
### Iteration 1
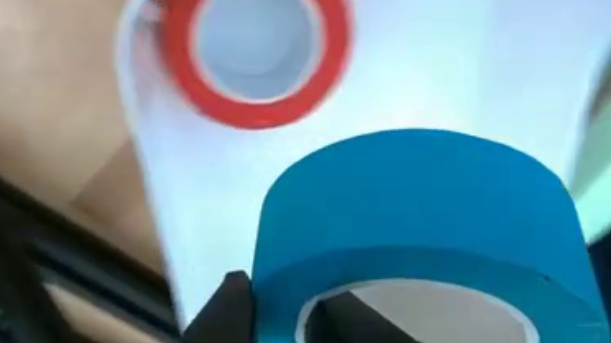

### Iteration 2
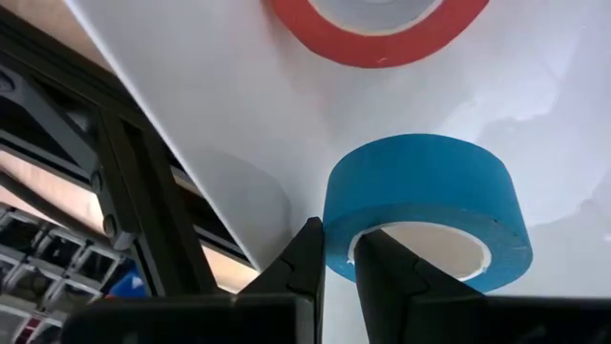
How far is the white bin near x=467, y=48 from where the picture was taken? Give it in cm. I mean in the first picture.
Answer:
21.5cm
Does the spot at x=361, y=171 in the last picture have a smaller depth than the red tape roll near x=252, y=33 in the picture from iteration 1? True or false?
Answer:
true
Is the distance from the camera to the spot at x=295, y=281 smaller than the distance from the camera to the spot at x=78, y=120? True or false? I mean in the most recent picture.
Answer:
true
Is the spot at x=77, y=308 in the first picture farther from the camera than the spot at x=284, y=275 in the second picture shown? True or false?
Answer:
true
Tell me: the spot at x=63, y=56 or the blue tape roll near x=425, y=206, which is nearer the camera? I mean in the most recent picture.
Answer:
the blue tape roll near x=425, y=206
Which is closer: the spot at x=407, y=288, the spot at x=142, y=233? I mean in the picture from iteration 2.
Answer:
the spot at x=407, y=288
